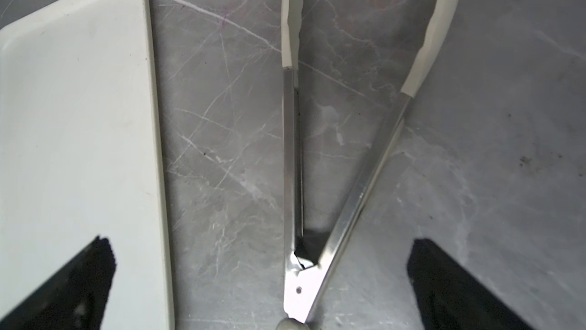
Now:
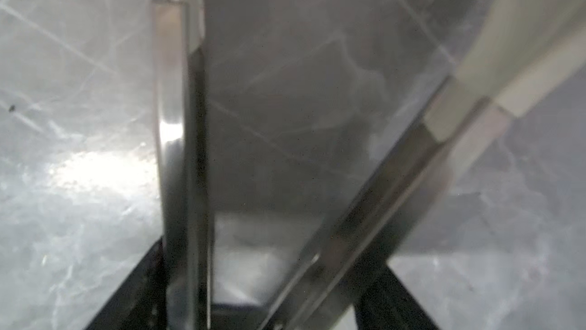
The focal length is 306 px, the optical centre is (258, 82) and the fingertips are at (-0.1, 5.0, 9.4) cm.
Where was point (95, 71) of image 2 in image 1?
[230, 132]
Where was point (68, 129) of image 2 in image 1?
[222, 158]
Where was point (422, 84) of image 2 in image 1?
[350, 106]
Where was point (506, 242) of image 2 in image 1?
[433, 179]
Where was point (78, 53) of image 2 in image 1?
[225, 127]
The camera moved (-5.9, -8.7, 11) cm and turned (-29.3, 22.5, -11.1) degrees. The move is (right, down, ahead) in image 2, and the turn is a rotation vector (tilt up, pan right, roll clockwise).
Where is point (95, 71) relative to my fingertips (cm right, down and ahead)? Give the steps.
Match in image 1: (230, 132)
Lens distortion: small
With the camera's turn undone = (230, 132) rotated by (29.3, -22.5, 11.1) degrees = (95, -57)
Shift in y = -57 - 71 = -128 px
Pixels from centre = -57 - 82 = -139 px
Depth = (focal length * move down - pixels from centre * move ahead) / shift = (306 * (-8.7) - (-139) * 11) / (-128) = (-2662.2 - (-1529)) / (-128) = -1133.2 / (-128) = 8.9 cm
Right of the camera = (x - centre x) * depth / focal length = (95 - 258) * 8.9 / 306 = -4.7 cm
Down from the camera = (y - centre y) * depth / focal length = (71 - 82) * 8.9 / 306 = -0.3 cm
From the fingertips = (right, down, depth) - fingertips = (-4.7, -0.3, 8.9) - (-0.1, 5.0, 9.4) = (-4.6, -5.3, -0.5) cm
Between the fingers? no
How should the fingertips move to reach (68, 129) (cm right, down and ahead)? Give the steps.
Match in image 1: (222, 158)
Lens distortion: small
With the camera's turn undone = (222, 158) rotated by (29.3, -22.5, 11.1) degrees = (83, -27)
Shift in y = -27 - 129 = -156 px
Pixels from centre = -27 - 82 = -109 px
Depth = (focal length * move down - pixels from centre * move ahead) / shift = (306 * (-8.7) - (-109) * 11) / (-156) = (-2662.2 - (-1199)) / (-156) = -1463.2 / (-156) = 9.4 cm
Right of the camera ≈ -5.9 cm
Down from the camera ≈ 1.3 cm
From the fingertips = (right, down, depth) - fingertips = (-5.9, 1.3, 9.4) - (-0.1, 5.0, 9.4) = (-5.8, -3.7, 0.0) cm
Between the fingers? no
